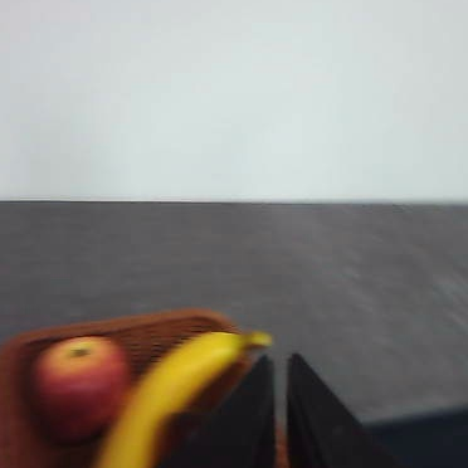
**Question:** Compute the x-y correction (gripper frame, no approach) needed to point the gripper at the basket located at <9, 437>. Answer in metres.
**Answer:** Shift 0.188 m left and 0.198 m down.

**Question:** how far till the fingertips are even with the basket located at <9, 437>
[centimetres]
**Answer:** Approximately 21.7 cm.

